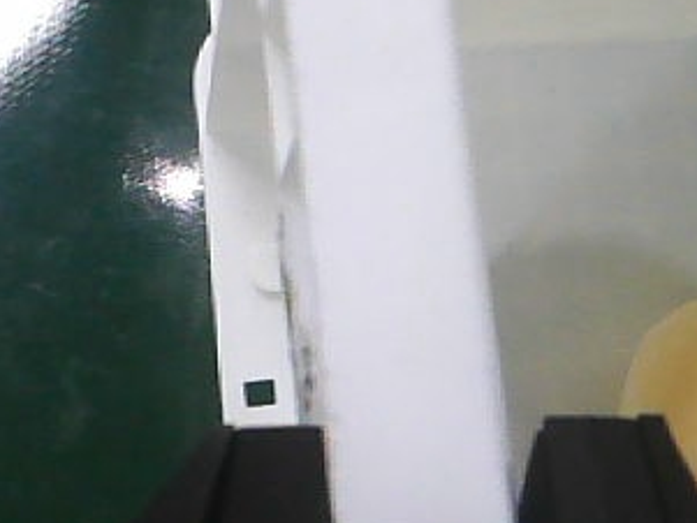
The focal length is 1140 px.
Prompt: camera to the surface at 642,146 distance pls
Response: roughly 33.0 centimeters

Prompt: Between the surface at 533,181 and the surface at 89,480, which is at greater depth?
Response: the surface at 89,480

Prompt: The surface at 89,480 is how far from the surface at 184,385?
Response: roughly 4.1 centimeters

